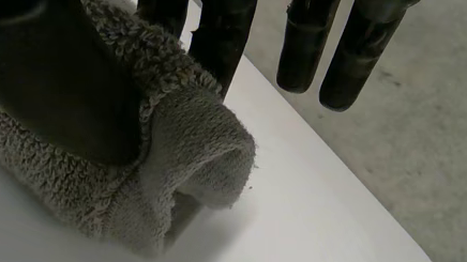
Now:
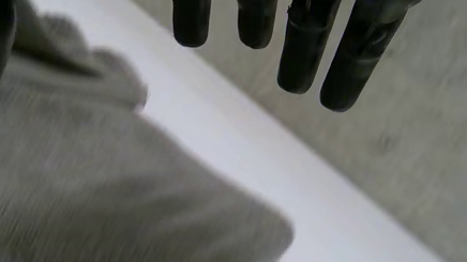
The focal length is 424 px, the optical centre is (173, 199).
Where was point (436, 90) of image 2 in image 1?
out of view
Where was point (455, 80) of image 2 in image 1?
out of view
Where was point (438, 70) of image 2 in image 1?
out of view
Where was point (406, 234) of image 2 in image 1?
[265, 81]
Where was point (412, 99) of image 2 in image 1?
out of view
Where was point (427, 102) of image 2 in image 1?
out of view
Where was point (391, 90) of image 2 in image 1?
out of view
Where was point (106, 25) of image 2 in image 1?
out of view
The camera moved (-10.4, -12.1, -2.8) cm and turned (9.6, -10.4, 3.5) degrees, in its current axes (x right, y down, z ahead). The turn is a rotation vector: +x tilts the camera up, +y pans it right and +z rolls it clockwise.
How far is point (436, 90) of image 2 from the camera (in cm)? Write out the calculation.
Match in image 1: out of view, so can't triangulate
Depth ~ 54.5 cm
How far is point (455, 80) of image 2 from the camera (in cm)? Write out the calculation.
Match in image 1: out of view, so can't triangulate
Depth ~ 53.1 cm
